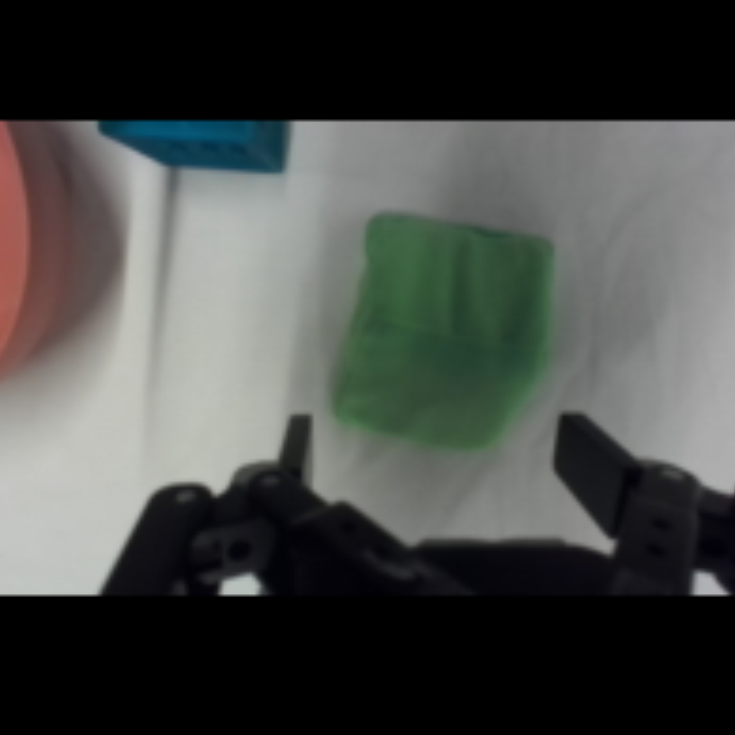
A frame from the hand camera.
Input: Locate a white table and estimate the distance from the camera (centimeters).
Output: x=687, y=258, 21 cm
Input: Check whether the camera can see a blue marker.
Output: No.
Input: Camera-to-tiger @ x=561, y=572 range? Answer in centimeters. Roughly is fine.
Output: Tiger not found.
